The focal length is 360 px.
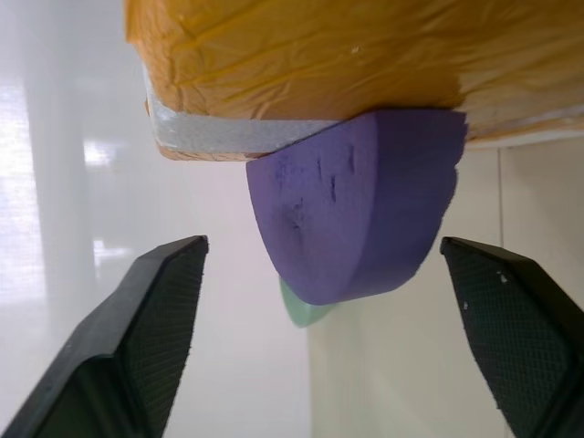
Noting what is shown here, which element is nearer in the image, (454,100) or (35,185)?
(454,100)

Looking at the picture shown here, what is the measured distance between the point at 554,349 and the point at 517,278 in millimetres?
15

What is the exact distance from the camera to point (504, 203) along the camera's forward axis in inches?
7.26

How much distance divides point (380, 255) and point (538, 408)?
4.1 cm

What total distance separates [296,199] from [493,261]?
5.8 centimetres

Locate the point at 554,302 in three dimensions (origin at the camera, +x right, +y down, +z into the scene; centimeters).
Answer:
(4.8, 1.5, 6.6)

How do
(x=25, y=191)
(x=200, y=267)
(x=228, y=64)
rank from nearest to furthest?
(x=228, y=64) < (x=200, y=267) < (x=25, y=191)

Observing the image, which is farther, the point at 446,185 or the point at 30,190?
the point at 30,190

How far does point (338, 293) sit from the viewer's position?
9.6 cm

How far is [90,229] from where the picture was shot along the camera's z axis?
1.777 ft

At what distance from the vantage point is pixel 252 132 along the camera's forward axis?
0.287 ft

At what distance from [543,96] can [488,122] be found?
17 mm

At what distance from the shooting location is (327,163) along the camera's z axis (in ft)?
0.293

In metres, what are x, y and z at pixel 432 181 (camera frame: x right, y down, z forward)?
(0.029, -0.008, 0.074)

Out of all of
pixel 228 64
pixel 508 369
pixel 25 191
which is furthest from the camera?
pixel 25 191

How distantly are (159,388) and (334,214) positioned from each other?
5.4 centimetres

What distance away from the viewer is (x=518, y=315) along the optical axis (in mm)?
71

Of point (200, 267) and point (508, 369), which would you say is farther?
point (200, 267)

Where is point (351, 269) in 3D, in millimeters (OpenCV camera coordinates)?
(14, 12, 86)

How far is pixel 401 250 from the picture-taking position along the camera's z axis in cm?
8.5

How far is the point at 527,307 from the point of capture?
2.68 inches

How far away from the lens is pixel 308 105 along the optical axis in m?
0.068

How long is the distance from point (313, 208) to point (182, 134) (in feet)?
0.131
